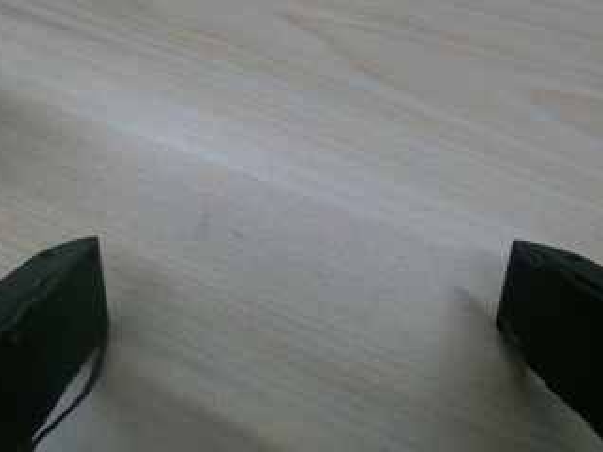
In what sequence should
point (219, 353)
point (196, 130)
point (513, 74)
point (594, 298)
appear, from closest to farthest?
1. point (594, 298)
2. point (219, 353)
3. point (196, 130)
4. point (513, 74)

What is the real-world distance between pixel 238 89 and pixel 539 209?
96 millimetres

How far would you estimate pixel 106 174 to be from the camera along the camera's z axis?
11.3cm

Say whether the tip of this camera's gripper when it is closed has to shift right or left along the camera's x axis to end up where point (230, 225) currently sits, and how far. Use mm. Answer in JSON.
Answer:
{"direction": "left", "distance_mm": 18}

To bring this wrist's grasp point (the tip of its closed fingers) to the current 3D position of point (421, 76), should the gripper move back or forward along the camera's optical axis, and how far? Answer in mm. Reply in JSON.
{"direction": "forward", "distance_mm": 27}

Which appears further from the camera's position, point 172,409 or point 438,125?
point 438,125

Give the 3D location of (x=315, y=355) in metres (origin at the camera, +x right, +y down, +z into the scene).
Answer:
(0.003, 0.030, 0.096)

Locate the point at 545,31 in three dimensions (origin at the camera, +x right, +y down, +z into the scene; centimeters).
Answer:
(8.7, -7.0, 15.5)

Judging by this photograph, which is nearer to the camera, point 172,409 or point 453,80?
point 172,409

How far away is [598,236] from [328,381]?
8.4 cm

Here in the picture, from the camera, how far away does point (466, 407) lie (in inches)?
3.69

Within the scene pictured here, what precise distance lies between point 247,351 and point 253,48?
4.00 inches

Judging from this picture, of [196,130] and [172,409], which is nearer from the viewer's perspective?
[172,409]

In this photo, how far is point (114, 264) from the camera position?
101mm

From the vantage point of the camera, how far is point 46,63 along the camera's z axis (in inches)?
5.13

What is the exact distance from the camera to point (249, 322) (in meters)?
0.098

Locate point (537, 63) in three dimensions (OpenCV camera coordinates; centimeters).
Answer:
(8.0, -5.6, 14.7)

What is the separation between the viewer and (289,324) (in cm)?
9.8

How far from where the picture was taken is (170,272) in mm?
102

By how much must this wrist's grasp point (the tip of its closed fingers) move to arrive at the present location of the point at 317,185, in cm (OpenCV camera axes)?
(0.6, -1.8, 0.4)

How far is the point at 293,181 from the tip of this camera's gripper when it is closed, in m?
0.019

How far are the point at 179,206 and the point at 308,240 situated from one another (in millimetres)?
36

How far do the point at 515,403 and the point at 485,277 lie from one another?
0.097ft

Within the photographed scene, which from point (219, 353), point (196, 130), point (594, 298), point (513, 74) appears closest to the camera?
point (594, 298)

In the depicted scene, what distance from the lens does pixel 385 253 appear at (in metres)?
0.109

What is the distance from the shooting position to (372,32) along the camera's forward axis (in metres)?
0.148

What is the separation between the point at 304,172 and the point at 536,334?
0.222ft
